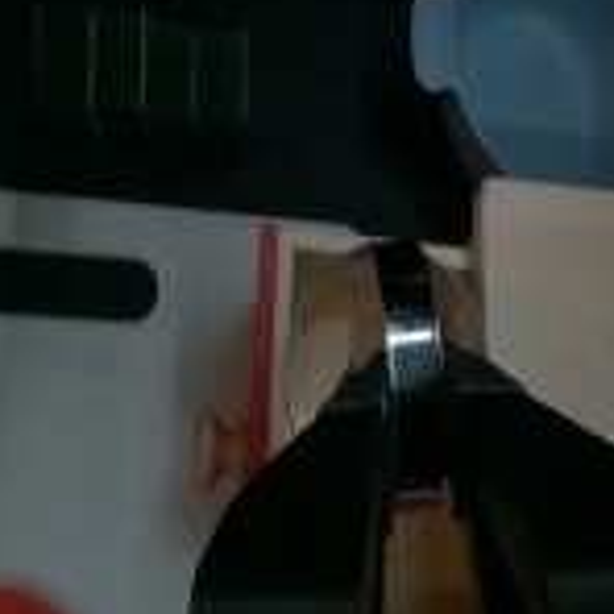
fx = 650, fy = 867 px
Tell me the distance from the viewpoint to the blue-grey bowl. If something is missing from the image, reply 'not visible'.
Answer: About 0.350m
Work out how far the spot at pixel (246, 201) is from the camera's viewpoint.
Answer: About 0.324m
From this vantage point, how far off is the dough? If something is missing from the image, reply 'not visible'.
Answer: not visible
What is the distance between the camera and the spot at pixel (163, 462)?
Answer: About 0.298m
